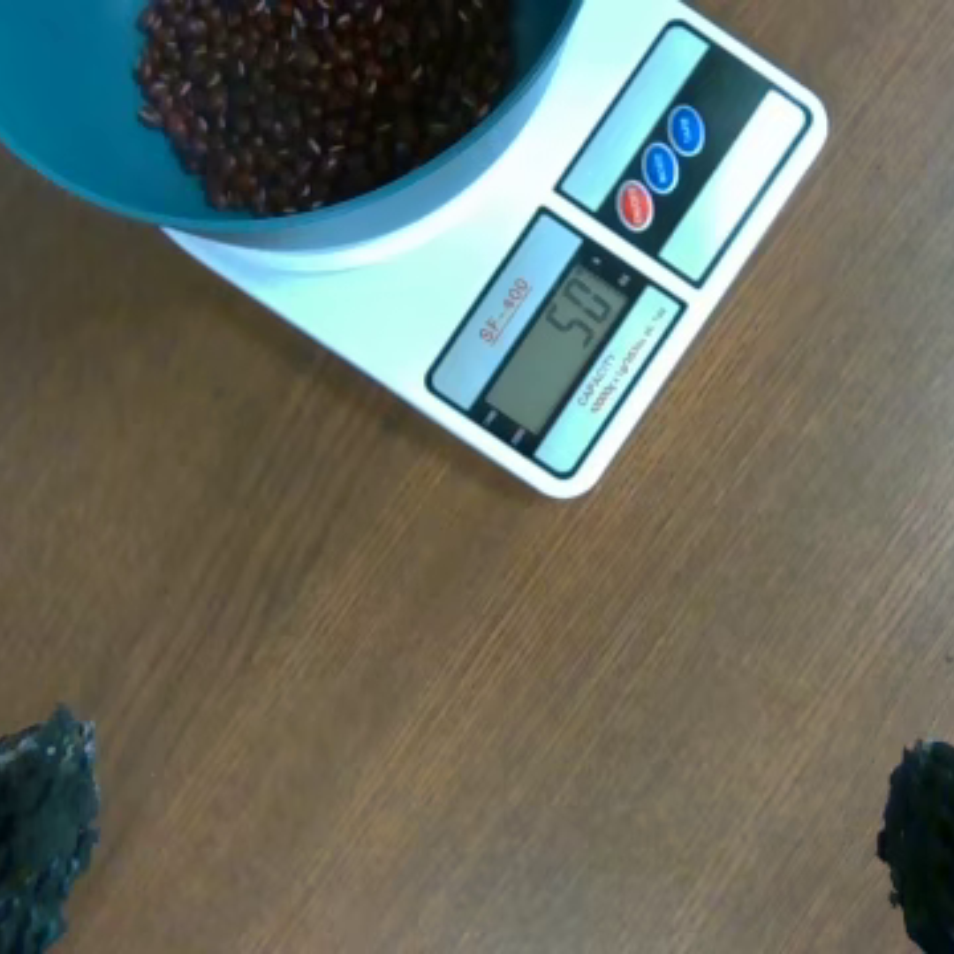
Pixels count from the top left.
- Is the display less wide than 3.2 centimetres? Format: JSON
- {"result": true}
- Relative to the display @ (584,308), how far left/right, up/down and forward/back is the white scale @ (523,306), using the camera's directions? (in cm) Positive means right and up and forward. Format: JSON
- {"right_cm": -1.9, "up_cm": 0.1, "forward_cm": 0.0}
